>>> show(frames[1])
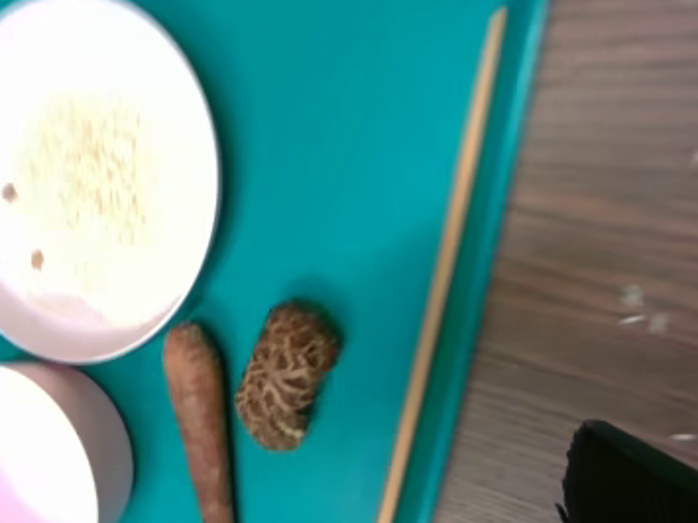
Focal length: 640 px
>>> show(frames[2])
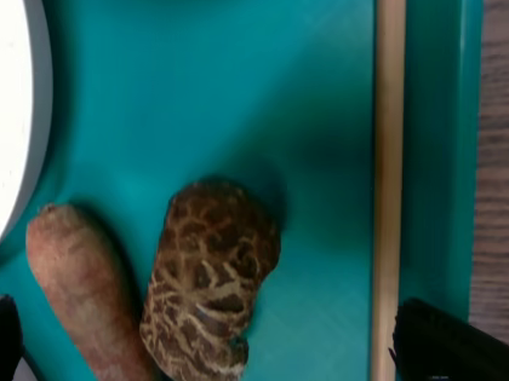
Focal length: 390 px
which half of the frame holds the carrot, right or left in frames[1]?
Left.
